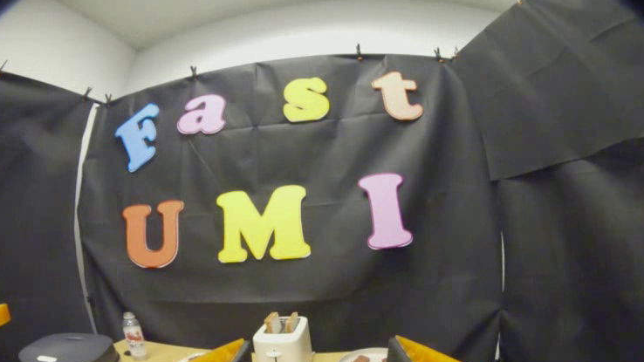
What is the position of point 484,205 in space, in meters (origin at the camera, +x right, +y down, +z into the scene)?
(0.637, 0.080, 0.972)

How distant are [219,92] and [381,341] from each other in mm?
1445

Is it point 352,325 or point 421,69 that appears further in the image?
point 421,69

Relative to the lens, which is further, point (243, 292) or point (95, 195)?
point (95, 195)

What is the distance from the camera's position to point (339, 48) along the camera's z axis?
55.79 inches

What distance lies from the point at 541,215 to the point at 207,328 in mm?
1329

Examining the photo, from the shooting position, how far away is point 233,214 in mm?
1062

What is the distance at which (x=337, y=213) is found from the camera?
3.408 feet

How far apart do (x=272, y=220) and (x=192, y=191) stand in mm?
388

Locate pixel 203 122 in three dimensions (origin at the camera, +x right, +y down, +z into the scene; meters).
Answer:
(-0.543, -0.332, 1.220)

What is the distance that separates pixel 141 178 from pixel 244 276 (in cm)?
73.3

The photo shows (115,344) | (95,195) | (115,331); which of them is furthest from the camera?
(95,195)

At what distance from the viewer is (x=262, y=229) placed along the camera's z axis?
103.5 cm

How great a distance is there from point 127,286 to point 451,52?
7.298 ft

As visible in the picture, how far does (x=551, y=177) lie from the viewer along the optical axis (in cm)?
71.0

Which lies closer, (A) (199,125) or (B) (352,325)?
(B) (352,325)

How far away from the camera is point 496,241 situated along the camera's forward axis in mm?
918

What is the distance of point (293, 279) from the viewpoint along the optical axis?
3.137 ft

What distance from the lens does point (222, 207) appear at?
107.6cm

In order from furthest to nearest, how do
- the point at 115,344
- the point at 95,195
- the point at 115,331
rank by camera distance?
the point at 95,195
the point at 115,331
the point at 115,344

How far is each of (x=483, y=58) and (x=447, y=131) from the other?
1.639 feet

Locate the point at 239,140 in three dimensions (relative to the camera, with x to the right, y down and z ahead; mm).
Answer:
(-351, -207, 1178)

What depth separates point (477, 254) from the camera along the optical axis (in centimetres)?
91.6
